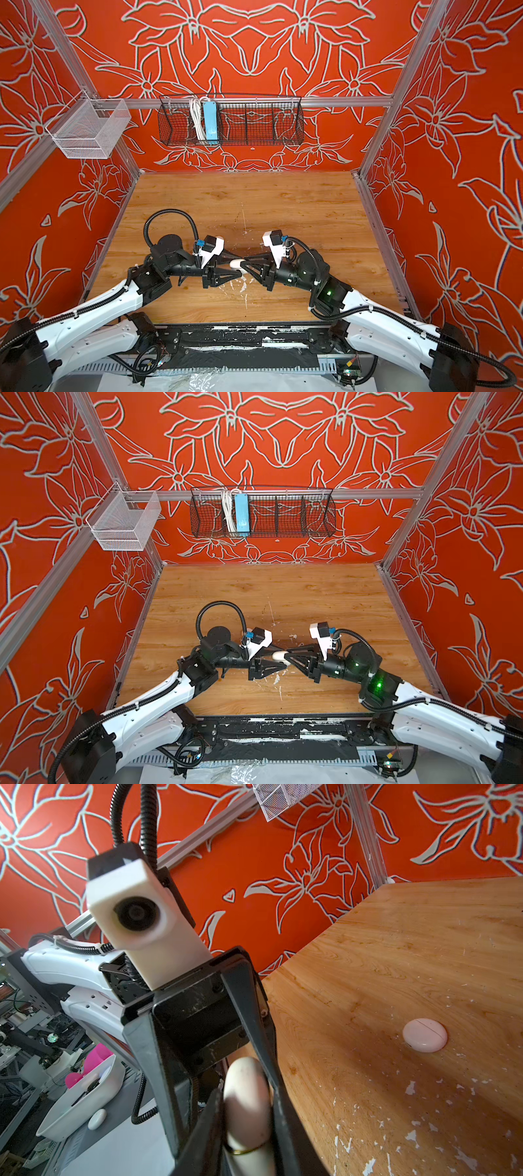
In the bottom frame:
Query: What distance is the spot at pixel (15, 901) from the camera at in millimetres? A rough figure will do. Write numbers in words.
Result: Four hundred ninety-five millimetres.
Query: How far is the spot at pixel (473, 1126) from me, looking through this camera in millimetres? A rough figure will do. Write numbers in words.
Result: Two hundred forty-eight millimetres.
Query: What's the distance from my viewpoint to the charging case at (247, 1090) in millimetres? A rough figure will do. Write numbers in words.
Result: Eighty-one millimetres.
